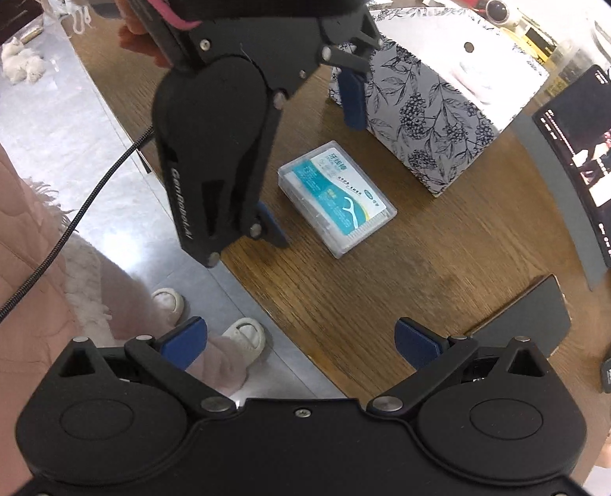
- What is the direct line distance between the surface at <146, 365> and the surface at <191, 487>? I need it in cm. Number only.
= 4.2
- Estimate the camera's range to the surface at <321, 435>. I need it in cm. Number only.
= 4.8
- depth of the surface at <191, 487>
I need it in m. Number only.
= 0.032
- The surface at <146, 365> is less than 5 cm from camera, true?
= no
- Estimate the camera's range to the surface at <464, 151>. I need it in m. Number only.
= 0.191
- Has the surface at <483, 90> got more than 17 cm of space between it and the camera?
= yes
